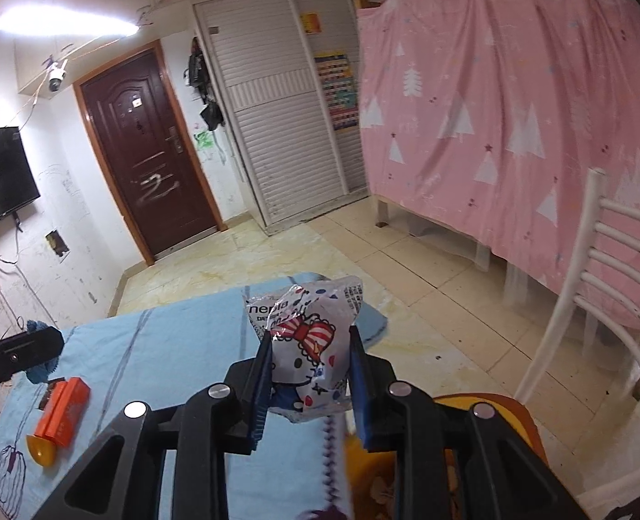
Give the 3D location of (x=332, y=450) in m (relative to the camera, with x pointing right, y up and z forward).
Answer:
(0.010, -0.128, 0.157)

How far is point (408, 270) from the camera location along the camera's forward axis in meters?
1.492

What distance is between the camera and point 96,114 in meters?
1.670

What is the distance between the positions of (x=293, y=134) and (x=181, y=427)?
220.6 centimetres

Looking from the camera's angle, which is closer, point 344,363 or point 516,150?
point 344,363

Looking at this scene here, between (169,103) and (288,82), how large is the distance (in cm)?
113.1

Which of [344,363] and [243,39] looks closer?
[344,363]

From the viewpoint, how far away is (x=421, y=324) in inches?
45.71

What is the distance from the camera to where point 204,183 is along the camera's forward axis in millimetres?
2397

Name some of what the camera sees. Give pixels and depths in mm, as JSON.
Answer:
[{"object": "crinkly printed snack bag", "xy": [309, 336], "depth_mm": 103}]

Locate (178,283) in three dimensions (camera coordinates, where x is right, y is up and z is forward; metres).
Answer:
(-1.111, -0.176, 2.008)

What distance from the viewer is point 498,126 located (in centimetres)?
89.5

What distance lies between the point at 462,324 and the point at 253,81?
6.613ft

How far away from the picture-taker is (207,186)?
241.9 cm

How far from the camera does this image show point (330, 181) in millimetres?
2317

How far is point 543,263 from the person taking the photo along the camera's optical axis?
2.759 feet

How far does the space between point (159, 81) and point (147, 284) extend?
73.55 inches

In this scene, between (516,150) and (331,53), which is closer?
(516,150)
